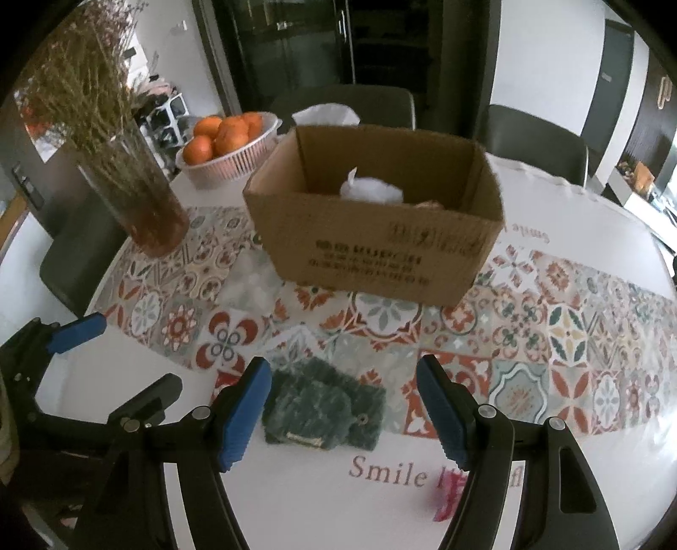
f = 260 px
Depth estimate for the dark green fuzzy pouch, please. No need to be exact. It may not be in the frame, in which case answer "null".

approximately 9 in

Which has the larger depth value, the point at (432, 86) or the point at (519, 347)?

the point at (432, 86)

